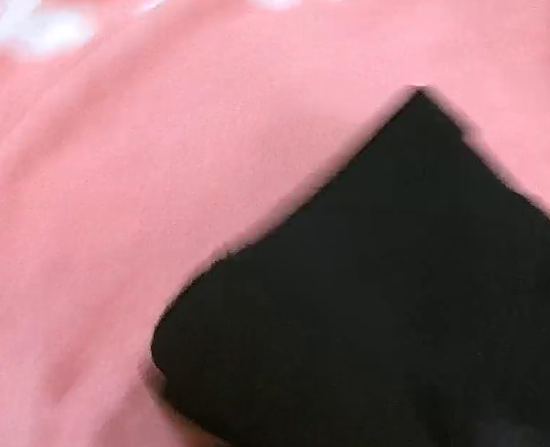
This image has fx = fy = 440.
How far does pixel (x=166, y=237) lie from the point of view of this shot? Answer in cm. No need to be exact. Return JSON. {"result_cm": 16}
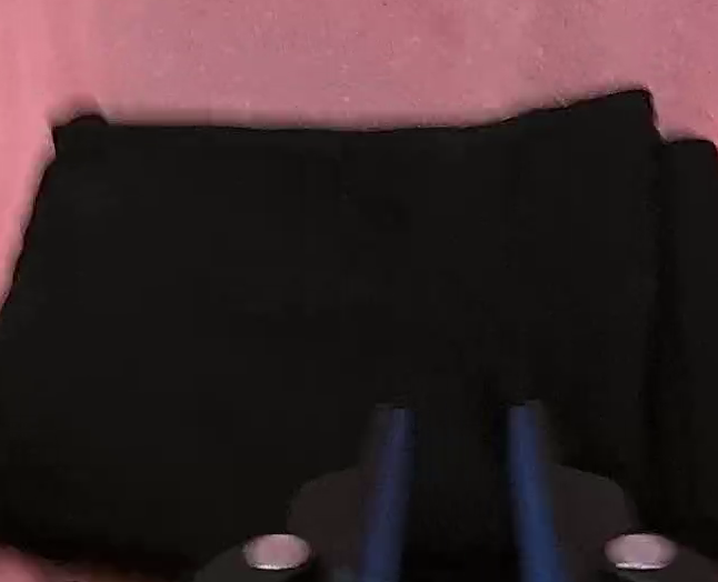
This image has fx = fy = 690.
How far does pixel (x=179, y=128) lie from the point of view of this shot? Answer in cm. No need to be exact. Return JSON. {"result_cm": 31}
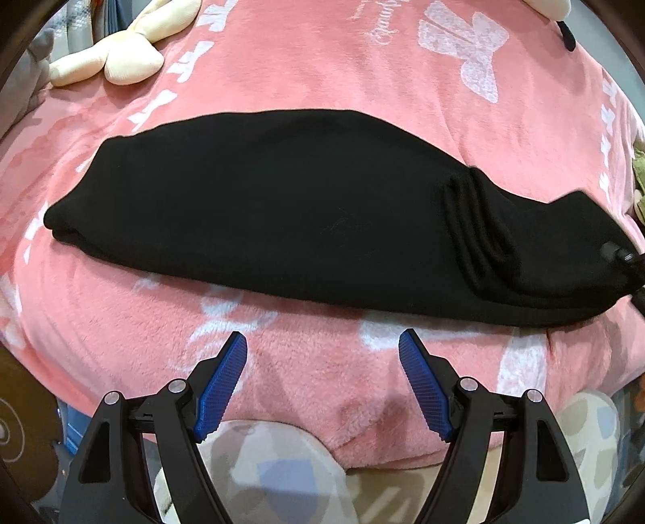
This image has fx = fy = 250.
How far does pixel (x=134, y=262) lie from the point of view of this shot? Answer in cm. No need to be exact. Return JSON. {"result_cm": 14}
